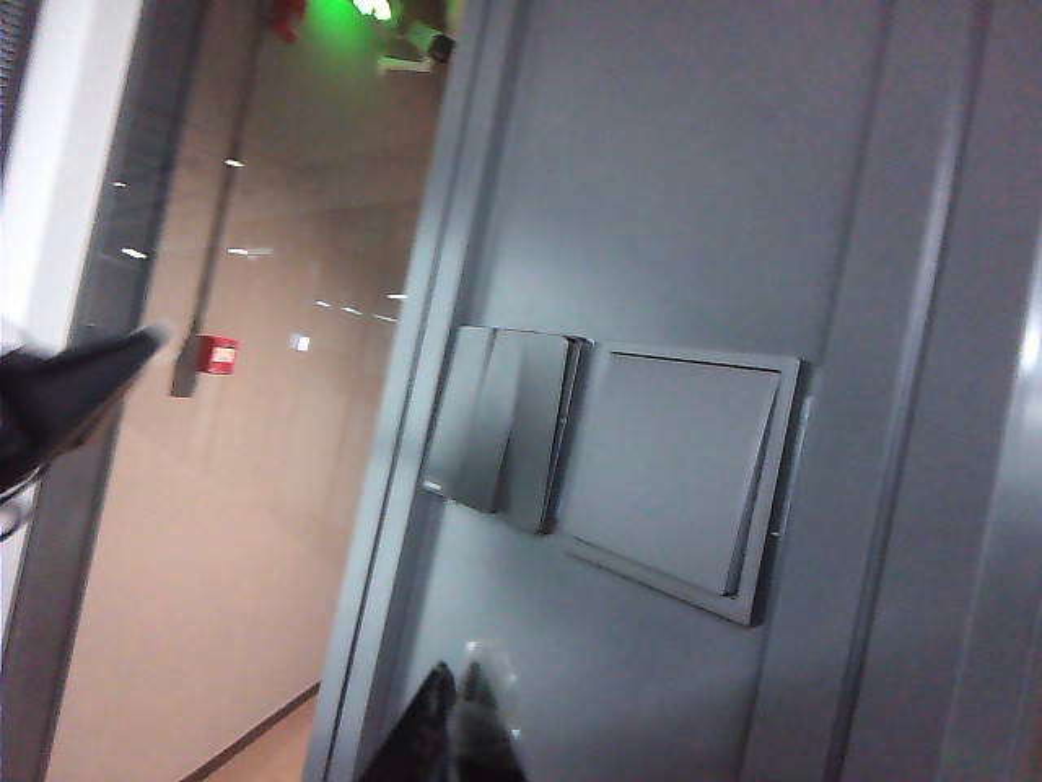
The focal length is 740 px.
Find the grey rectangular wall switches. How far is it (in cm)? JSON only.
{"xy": [609, 466], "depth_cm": 29.1}
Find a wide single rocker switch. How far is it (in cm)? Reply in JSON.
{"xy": [676, 473], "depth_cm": 26.7}
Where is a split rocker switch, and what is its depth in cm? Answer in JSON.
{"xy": [497, 414], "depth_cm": 34.8}
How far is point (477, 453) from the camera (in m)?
0.352
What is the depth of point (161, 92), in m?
1.353
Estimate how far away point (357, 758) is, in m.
0.374
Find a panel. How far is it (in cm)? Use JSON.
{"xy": [686, 181], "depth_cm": 30.4}
